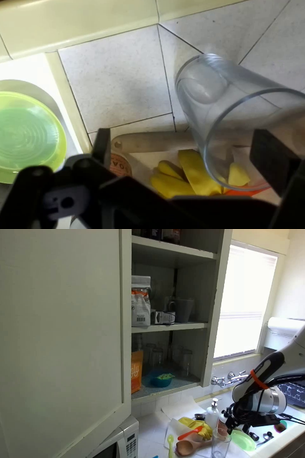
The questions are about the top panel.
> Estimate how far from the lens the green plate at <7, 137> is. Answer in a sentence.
Its depth is about 17.1 inches.
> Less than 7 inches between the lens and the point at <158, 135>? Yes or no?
No
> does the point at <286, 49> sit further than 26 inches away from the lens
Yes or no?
No
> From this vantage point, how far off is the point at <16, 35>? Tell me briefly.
9.7 inches, roughly.
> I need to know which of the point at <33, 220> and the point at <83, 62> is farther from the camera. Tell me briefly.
The point at <83, 62>, by depth.
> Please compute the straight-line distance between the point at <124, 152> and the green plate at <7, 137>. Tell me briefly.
Close to 9.6 inches.
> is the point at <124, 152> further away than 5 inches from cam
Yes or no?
Yes
